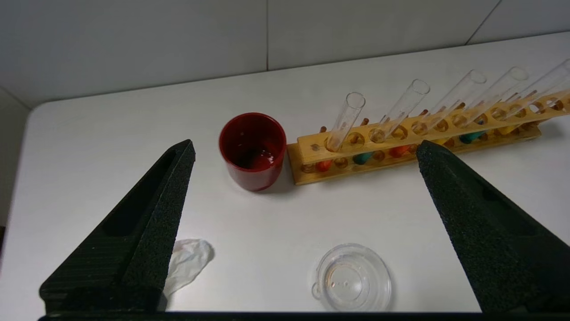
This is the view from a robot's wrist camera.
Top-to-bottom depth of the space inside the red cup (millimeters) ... 87 mm
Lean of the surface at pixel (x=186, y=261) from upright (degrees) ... 57 degrees
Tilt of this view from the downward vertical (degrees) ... 25 degrees
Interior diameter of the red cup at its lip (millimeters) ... 75 mm
